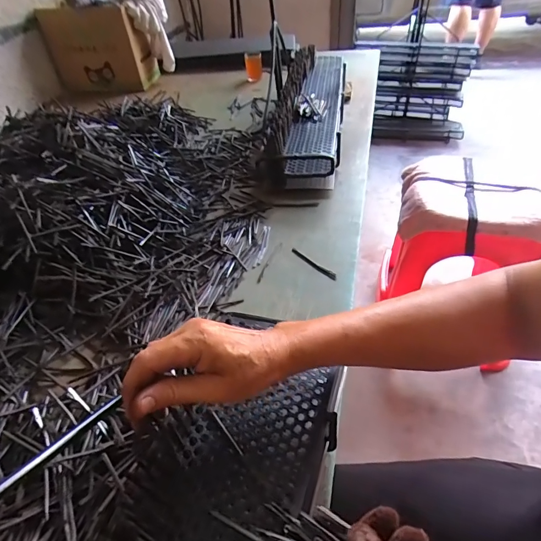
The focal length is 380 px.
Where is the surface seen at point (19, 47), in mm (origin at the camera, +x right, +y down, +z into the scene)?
(-783, -697, 1188)

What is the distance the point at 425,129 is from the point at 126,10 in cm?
170.9

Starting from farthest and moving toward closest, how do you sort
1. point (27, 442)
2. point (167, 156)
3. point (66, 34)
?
1. point (66, 34)
2. point (167, 156)
3. point (27, 442)

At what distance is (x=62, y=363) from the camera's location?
1.668 ft

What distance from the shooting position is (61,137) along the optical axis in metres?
0.664

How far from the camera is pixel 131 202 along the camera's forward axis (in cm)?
65.3

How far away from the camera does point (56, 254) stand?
1.878 feet

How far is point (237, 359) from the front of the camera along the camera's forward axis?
27.8 centimetres

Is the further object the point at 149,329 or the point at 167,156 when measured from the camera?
the point at 167,156

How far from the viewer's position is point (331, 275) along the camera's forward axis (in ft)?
1.909

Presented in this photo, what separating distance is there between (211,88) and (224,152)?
488mm

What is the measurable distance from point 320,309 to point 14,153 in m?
0.572

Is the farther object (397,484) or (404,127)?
(404,127)

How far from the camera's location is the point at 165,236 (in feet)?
2.194

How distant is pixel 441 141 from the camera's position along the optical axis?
7.286ft

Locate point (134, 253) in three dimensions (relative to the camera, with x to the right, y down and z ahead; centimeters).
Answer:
(-22.4, -2.8, 62.7)

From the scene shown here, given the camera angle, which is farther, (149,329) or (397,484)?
(149,329)

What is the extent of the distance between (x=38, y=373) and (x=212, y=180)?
0.485m

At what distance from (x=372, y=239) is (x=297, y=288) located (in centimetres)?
119.2

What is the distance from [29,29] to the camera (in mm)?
1214

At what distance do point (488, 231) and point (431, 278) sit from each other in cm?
52.7

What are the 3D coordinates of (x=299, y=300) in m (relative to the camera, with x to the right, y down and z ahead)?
(0.042, 0.043, 0.549)

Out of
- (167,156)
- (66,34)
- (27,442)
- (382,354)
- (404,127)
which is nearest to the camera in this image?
(382,354)
